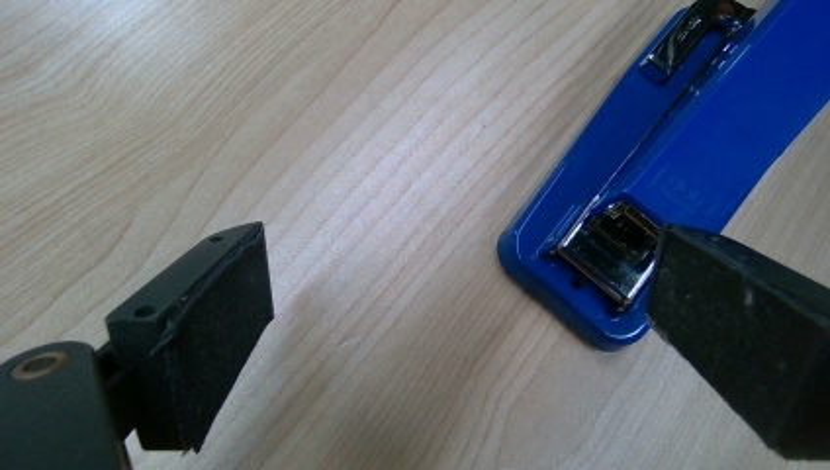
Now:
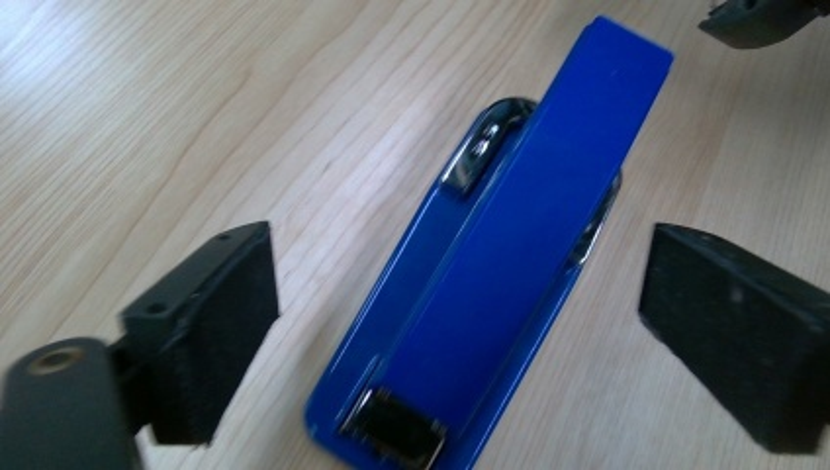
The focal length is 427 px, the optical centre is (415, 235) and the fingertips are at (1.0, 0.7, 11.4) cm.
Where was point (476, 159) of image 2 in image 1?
[680, 46]
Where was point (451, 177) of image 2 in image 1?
[657, 56]
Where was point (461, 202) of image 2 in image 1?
[659, 85]
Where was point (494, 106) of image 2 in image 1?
[697, 3]
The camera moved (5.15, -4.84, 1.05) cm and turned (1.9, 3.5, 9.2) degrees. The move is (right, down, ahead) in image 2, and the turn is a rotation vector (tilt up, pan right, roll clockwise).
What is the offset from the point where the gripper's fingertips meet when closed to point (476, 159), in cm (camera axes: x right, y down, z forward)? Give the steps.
Match in image 1: (680, 46)
Lens distortion: small
Corrected for the turn = (680, 46) rotated by (-1.9, -3.5, -9.2) degrees = (611, 33)
Disparity in x = 611 - 476 = 135 px
Pixels from centre = 611 - 415 = 196 px
Depth = (focal length * move right - pixels from centre * move ahead) / disparity = (427 * 5.15 - 196 * 1.05) / 135 = (2199.05 - 205.8) / 135 = 1993.25 / 135 = 14.8 cm
Right of the camera = (x - centre x) * depth / focal length = (476 - 415) * 14.8 / 427 = 2.1 cm
Down from the camera = (y - centre y) * depth / focal length = (159 - 235) * 14.8 / 427 = -2.6 cm
Offset = (right, down, depth) - fingertips = (2.1, -2.6, 14.8) - (1.0, 0.7, 11.4) = (1.1, -3.3, 3.4) cm
Is that point where the fingertips would close? no
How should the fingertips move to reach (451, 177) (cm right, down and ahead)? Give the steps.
Match in image 1: (657, 56)
Lens distortion: small
Corrected for the turn = (657, 56) rotated by (-1.9, -3.5, -9.2) degrees = (592, 45)
Disparity in x = 592 - 451 = 141 px
Pixels from centre = 592 - 415 = 177 px
Depth = (focal length * move right - pixels from centre * move ahead) / disparity = (427 * 5.15 - 177 * 1.05) / 141 = (2199.05 - 185.85) / 141 = 2013.2 / 141 = 14.3 cm
Right of the camera = (x - centre x) * depth / focal length = (451 - 415) * 14.3 / 427 = 1.2 cm
Down from the camera = (y - centre y) * depth / focal length = (177 - 235) * 14.3 / 427 = -1.9 cm
Offset = (right, down, depth) - fingertips = (1.2, -1.9, 14.3) - (1.0, 0.7, 11.4) = (0.2, -2.6, 2.9) cm
Is that point where the fingertips would close? no
